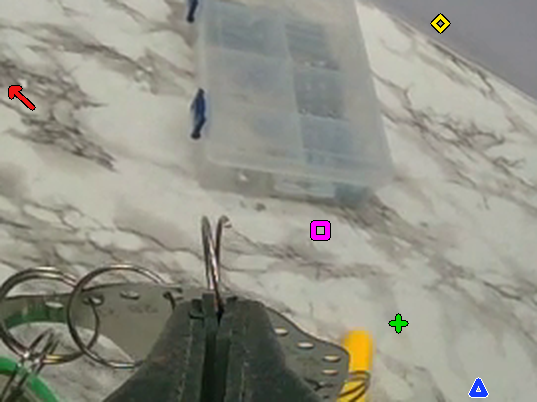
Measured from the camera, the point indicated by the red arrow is 20.9 inches away.
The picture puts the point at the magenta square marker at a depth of 21.6 inches.
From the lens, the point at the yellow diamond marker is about 28.8 inches away.
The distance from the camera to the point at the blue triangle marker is 20.3 inches.
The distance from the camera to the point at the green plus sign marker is 20.7 inches.
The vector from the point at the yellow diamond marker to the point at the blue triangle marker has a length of 14.3 inches.
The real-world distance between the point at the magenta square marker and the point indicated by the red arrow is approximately 9.3 inches.
